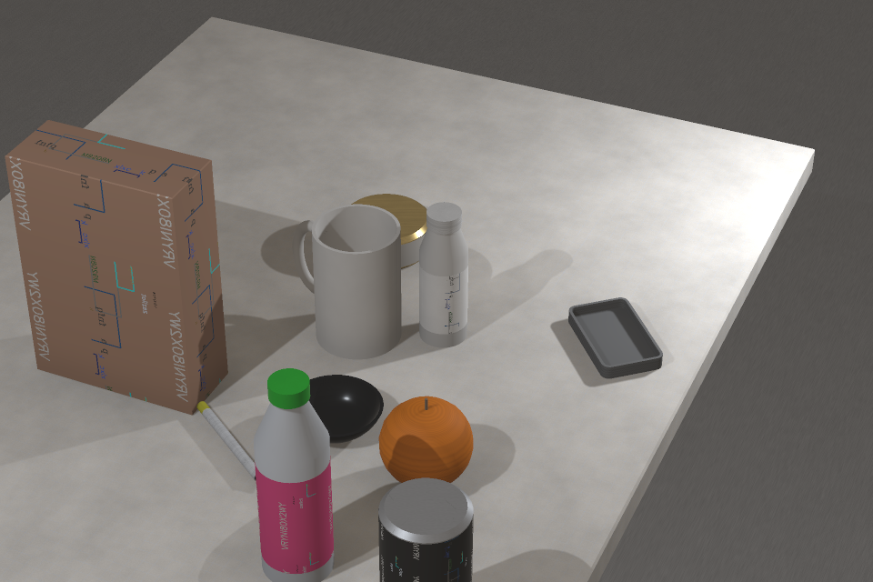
How far into the scene is the spot at (10,235), counting from the camera in meters? Format: JSON Answer: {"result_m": 1.78}
Looking at this photo, what's the depth of the mug at (354,279) in meters? Format: JSON Answer: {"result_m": 1.58}
What's the depth of the pen at (227,438) in this frame in meters? Format: JSON Answer: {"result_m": 1.53}
How far back from the lens is the bottle at (294,484) in meters? Format: JSON Answer: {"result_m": 1.35}
Quick one: depth of the spot at (568,570) in meters? Format: JSON Answer: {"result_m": 1.42}
